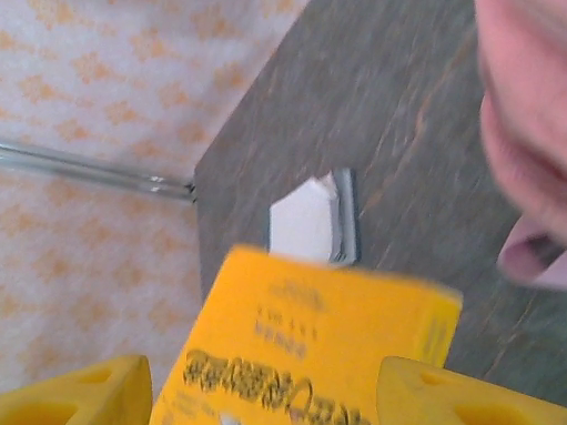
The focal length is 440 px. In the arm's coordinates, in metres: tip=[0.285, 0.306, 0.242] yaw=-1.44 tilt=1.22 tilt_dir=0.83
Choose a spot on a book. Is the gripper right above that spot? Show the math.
Book: pixel (314, 340)
Spot straight below the gripper: right of the picture
Error right in the picture ~ -0.073 m
Error up in the picture ~ 0.015 m
Picture right, in the arm's axes = (cos(yaw), sin(yaw)) = (cos(-1.44), sin(-1.44)) = (0.130, -0.991)
Picture up, in the arm's axes = (-sin(yaw), cos(yaw)) = (0.991, 0.130)
Move = error right * picture right + error up * picture up = -0.073 * (0.130, -0.991) + 0.015 * (0.991, 0.130) = (0.005, 0.074) m
Goal = tip + move = (0.285, 0.306) + (0.005, 0.074) = (0.290, 0.380) m
Length of the move = sqrt(0.005**2 + 0.074**2) = 0.074 m
Lined up (within 0.02 m)? 0.074 >= 0.02, so no
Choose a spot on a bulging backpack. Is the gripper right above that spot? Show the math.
Bulging backpack: pixel (548, 95)
Spot straight below the gripper: right of the picture
Error right in the picture ~ 0.012 m (as if seen from straight overhead; perspective puts the point's pixel left of the landing spot)
Error up in the picture ~ 0.110 m
Picture right, in the arm's axes = (cos(yaw), sin(yaw)) = (cos(-1.44), sin(-1.44)) = (0.130, -0.991)
Picture up, in the arm's axes = (-sin(yaw), cos(yaw)) = (0.991, 0.130)
Move = error right * picture right + error up * picture up = 0.012 * (0.130, -0.991) + 0.110 * (0.991, 0.130) = (0.111, 0.002) m
Goal = tip + move = (0.285, 0.306) + (0.111, 0.002) = (0.396, 0.308) m
Length of the move = sqrt(0.111**2 + 0.002**2) = 0.111 m
Lined up (within 0.02 m)? 0.111 >= 0.02, so no
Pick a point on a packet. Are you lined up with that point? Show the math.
Packet: pixel (313, 218)
Spot straight below the gripper: right of the picture
Error right in the picture ~ -0.253 m
Error up in the picture ~ 0.150 m
Picture right, in the arm's axes = (cos(yaw), sin(yaw)) = (cos(-1.44), sin(-1.44)) = (0.130, -0.991)
Picture up, in the arm's axes = (-sin(yaw), cos(yaw)) = (0.991, 0.130)
Move = error right * picture right + error up * picture up = -0.253 * (0.130, -0.991) + 0.150 * (0.991, 0.130) = (0.116, 0.270) m
Goal = tip + move = (0.285, 0.306) + (0.116, 0.270) = (0.401, 0.576) m
Length of the move = sqrt(0.116**2 + 0.270**2) = 0.294 m
Lined up (within 0.02 m)? 0.294 >= 0.02, so no
